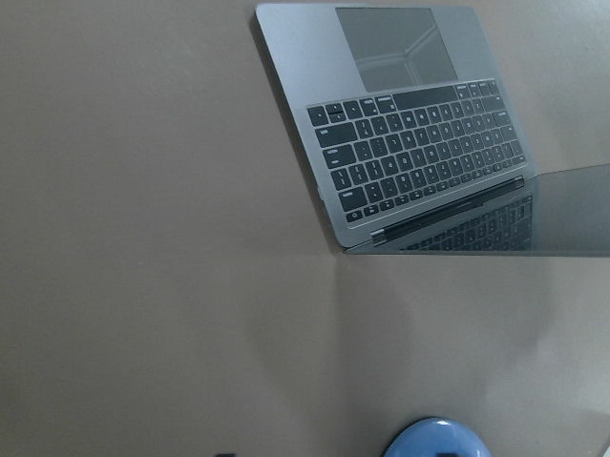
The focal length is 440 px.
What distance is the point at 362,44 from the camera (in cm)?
41.2

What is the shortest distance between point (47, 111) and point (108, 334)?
0.140 m

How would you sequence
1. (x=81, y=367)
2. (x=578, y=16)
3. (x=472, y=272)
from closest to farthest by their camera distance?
(x=81, y=367) < (x=472, y=272) < (x=578, y=16)

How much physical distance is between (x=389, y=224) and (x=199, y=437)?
219 mm

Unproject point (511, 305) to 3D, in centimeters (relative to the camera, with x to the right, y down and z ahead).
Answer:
(21.0, 7.9, 45.3)

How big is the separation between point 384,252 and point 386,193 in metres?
0.081

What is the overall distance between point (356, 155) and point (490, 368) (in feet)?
0.780

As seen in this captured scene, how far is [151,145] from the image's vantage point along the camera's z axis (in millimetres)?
298

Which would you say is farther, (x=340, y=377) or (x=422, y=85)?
(x=422, y=85)

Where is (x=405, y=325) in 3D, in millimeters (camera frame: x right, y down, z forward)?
(85, 83, 376)

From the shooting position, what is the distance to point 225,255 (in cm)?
30.7

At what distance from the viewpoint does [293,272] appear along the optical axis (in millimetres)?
332

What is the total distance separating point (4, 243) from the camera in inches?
9.58

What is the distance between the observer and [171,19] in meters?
0.326

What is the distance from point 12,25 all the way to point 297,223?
223 mm

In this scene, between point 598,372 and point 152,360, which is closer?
point 152,360

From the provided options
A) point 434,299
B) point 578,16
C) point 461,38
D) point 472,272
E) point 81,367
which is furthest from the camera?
point 578,16

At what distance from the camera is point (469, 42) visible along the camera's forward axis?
1.649ft

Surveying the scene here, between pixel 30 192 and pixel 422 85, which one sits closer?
pixel 30 192

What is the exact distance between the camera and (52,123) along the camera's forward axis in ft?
0.885

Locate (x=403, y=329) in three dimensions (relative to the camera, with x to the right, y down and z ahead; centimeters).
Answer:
(8.3, 8.5, 37.4)

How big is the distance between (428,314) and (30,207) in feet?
1.025

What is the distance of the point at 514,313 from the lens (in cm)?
45.2
